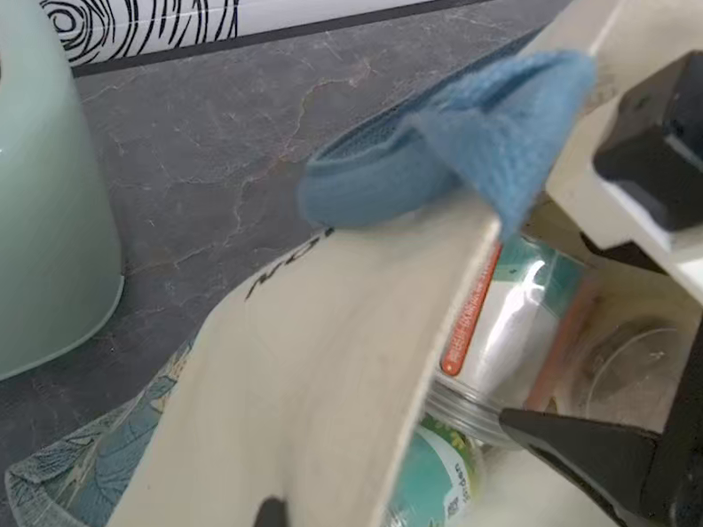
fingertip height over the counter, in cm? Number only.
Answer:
23.0
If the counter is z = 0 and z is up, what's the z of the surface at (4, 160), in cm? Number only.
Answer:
15.4
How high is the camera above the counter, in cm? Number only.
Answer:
33.6
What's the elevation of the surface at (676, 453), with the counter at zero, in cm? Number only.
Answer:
15.8
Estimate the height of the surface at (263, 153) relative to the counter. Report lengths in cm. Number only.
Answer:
0.0
